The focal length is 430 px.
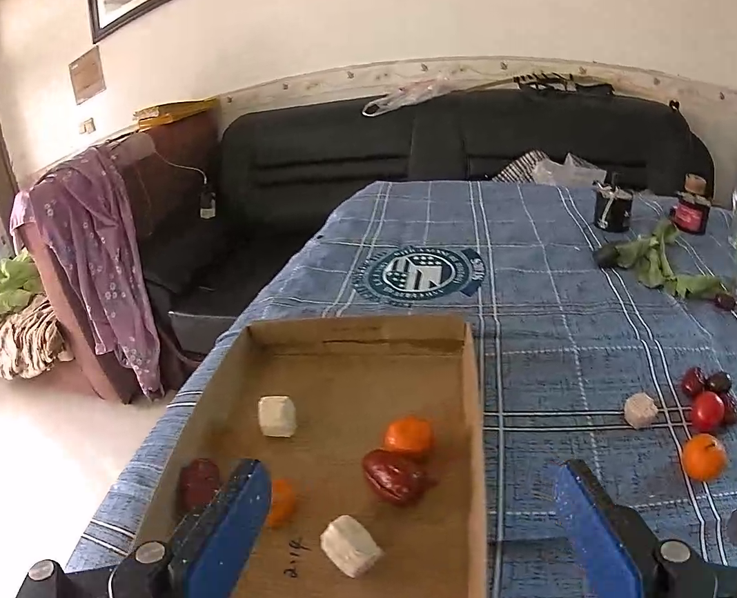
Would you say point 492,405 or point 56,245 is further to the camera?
point 56,245

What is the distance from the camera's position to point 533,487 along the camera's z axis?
0.801 feet

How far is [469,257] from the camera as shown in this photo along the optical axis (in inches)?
20.27

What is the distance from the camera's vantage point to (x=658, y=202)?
59.9 centimetres

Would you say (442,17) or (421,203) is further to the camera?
(442,17)

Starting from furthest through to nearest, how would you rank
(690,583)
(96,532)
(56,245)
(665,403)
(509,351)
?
(56,245)
(509,351)
(665,403)
(96,532)
(690,583)

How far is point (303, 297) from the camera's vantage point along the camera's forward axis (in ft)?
1.57

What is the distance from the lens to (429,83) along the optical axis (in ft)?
4.46

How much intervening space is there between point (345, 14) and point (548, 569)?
1.79 m

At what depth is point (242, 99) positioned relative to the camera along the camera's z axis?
1.71 metres

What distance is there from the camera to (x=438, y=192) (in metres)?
0.72

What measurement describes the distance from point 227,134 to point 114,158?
50.9 centimetres

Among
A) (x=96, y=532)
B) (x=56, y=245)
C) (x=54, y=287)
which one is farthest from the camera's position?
(x=54, y=287)

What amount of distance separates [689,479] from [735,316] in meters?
0.25

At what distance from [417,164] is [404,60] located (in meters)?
0.49

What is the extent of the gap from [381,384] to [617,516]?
0.28 metres

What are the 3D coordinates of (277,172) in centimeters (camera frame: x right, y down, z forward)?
(-35.2, -48.9, 155.8)

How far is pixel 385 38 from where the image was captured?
143.2cm

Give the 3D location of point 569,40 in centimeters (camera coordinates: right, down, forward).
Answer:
(69.4, -98.2, 122.1)

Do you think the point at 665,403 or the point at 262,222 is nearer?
the point at 665,403

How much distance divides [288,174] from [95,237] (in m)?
0.74

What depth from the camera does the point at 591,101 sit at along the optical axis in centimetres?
118.7

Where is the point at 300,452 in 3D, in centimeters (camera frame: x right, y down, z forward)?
(-5.2, 11.1, 29.4)
